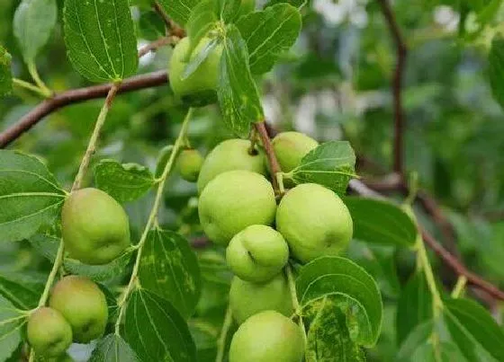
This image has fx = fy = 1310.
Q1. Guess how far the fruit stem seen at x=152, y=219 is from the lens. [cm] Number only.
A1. 56.2

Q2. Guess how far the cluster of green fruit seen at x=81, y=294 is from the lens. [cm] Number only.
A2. 48.8

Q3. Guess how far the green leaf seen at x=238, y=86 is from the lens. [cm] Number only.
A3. 50.3

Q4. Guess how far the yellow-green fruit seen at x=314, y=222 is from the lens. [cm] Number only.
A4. 48.5

